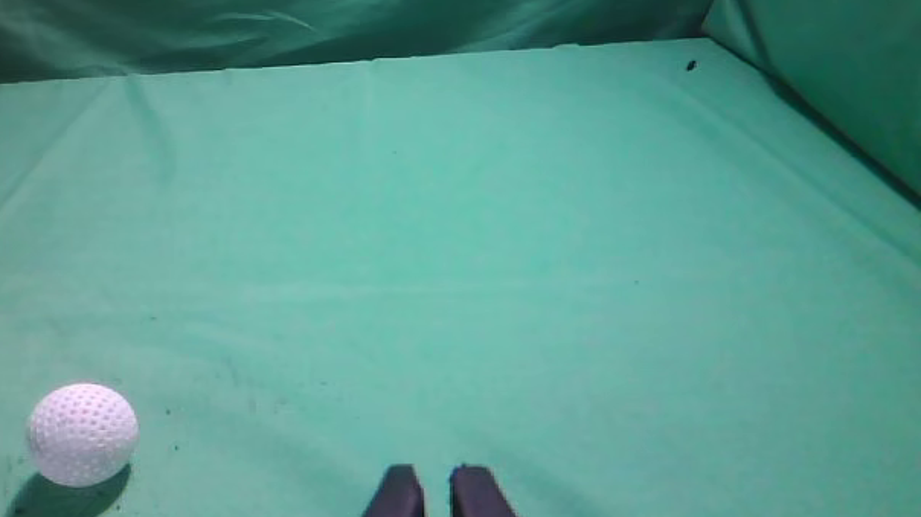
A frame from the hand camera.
The off-center distance of the ball from the gripper centerline is 4.8 inches left.
In camera coordinates, the ball has a depth of 10.7 inches.
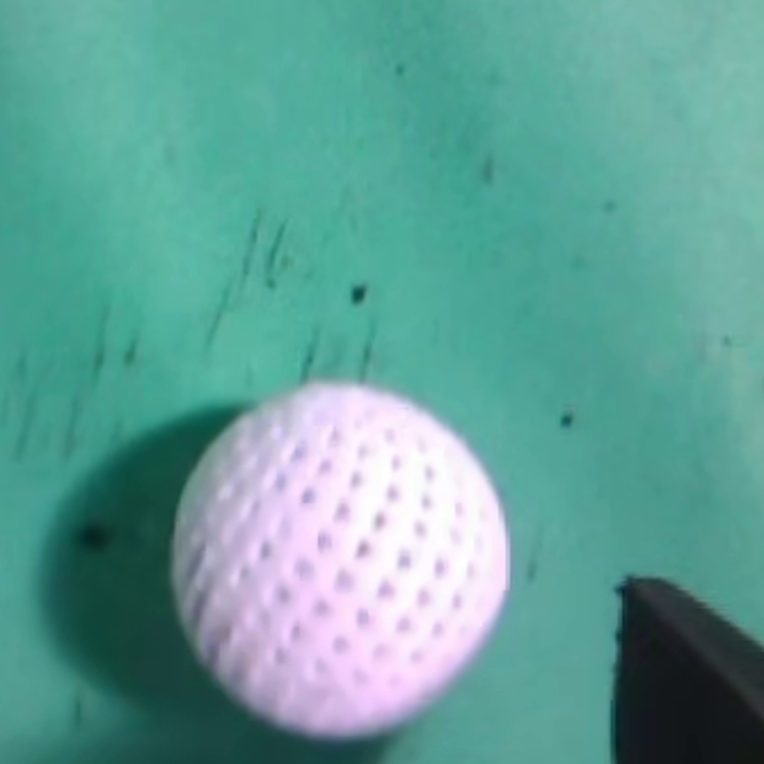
The off-center distance of the ball from the gripper centerline is 0.6 inches right.
In camera coordinates, the ball has a depth of 5.2 inches.
